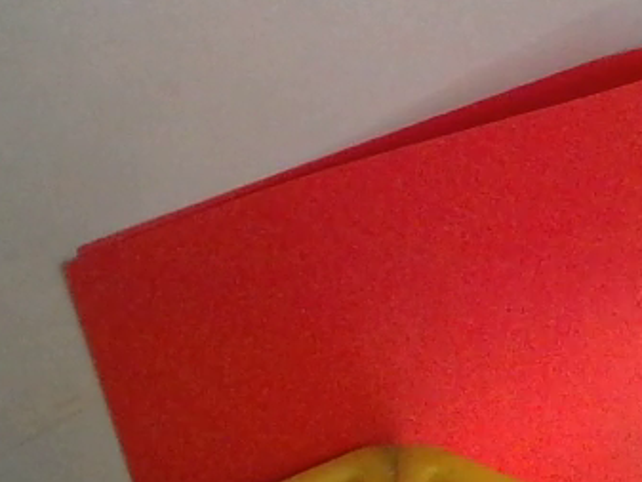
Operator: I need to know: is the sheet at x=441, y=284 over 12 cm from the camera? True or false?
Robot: false
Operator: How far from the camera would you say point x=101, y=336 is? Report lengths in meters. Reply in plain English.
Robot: The camera sees point x=101, y=336 at a depth of 0.067 m.
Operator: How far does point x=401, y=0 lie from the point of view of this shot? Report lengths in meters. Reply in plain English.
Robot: The distance between the lens and point x=401, y=0 is 0.076 m.
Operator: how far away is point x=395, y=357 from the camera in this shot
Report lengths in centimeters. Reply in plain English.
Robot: Along the camera's viewing axis, point x=395, y=357 is 8.7 cm out.
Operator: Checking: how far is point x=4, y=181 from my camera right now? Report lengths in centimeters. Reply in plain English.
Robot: The depth of point x=4, y=181 is 5.9 cm.
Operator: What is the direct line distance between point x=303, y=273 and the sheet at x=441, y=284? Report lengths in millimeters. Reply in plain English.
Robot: distance from point x=303, y=273 to the sheet at x=441, y=284 is roughly 19 mm
